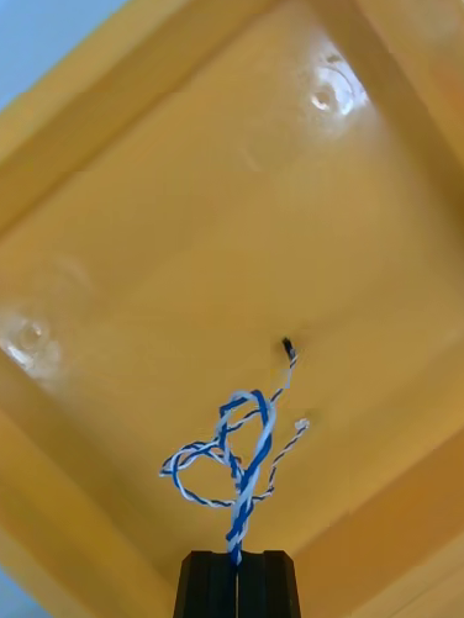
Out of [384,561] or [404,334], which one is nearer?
[384,561]

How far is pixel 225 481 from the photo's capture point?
0.301 m

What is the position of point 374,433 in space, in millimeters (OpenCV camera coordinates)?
(89, 78, 300)

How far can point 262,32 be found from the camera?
0.876ft

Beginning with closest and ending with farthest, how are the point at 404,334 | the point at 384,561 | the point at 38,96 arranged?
the point at 38,96 < the point at 384,561 < the point at 404,334

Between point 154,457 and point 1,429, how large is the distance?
9.0 cm

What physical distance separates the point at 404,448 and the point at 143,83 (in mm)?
257

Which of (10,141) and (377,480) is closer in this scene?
(10,141)

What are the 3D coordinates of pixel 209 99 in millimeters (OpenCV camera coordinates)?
(-12, -115, 271)

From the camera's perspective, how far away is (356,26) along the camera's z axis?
0.881 ft

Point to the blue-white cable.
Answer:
[240,458]

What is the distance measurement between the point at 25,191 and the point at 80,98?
0.066m

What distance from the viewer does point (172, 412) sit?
0.964 ft

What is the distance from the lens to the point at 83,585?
248mm

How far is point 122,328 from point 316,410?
0.416ft

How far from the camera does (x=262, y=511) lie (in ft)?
1.001

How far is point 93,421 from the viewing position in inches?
11.54

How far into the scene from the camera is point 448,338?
0.294 m
